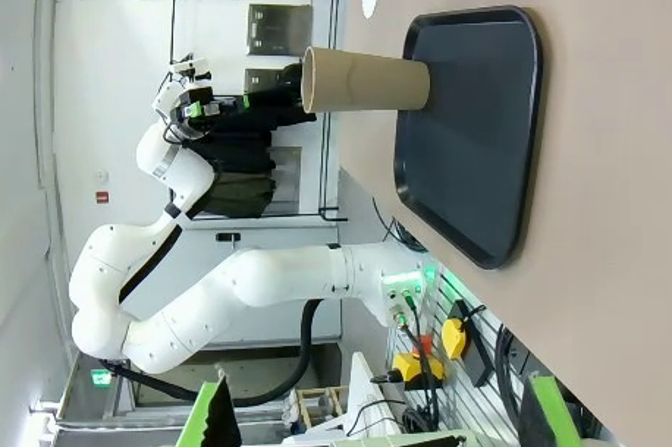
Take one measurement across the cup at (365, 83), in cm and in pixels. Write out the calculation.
Physical size ≈ 7.0 cm
Edges: (365, 54), (365, 109)
Apparent size = 109 - 54 = 55 px
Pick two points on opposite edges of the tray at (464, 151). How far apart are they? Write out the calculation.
Physical size ≈ 26.3 cm
Edges: (455, 245), (478, 9)
Apparent size = √((478 - 455)² + (245 - 9)²) = 237 px
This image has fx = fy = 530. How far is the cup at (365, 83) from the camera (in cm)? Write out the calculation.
Depth = focal length × physical size / apparent size = 530 × 7.0 / 55 = 67.5 cm
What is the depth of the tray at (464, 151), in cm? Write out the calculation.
Depth = focal length × physical size / apparent size = 530 × 26.3 / 237 = 58.8 cm
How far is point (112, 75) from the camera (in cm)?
384.6
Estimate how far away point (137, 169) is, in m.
4.127
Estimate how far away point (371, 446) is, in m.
0.815
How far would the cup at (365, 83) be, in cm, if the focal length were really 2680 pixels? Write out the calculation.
Depth = focal length × physical size / apparent size = 2680 × 7.0 / 55 = 341.1 cm
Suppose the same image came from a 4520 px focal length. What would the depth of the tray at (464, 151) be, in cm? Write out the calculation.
Depth = focal length × physical size / apparent size = 4520 × 26.3 / 237 = 501.6 cm
